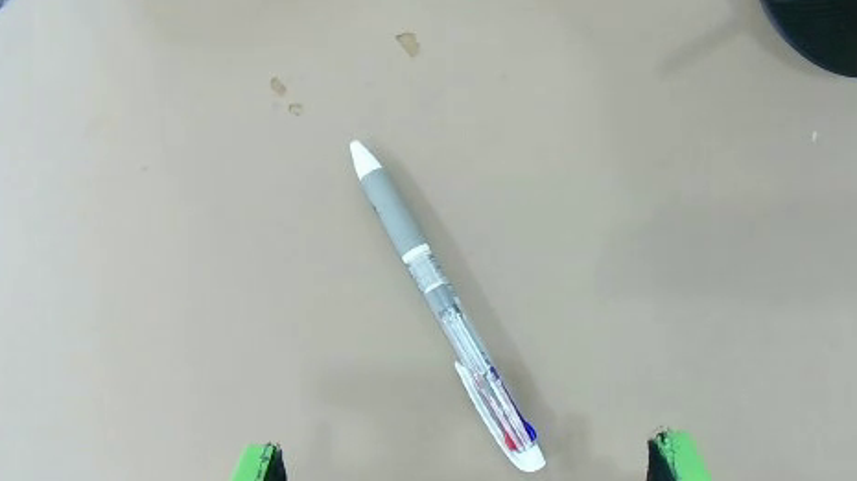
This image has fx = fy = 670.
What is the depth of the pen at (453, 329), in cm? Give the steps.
Actual span ≈ 13.9 cm
Edge pixels: (350, 148), (534, 470)
Span in the image = √((534 − 350)² + (470 − 148)²) = 371 px
Depth = focal length × actual span ÷ span in the image = 670 × 13.9 ÷ 371 = 25.1 cm
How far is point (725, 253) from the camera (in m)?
0.238
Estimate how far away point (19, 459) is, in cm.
27.1
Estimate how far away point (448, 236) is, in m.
0.253
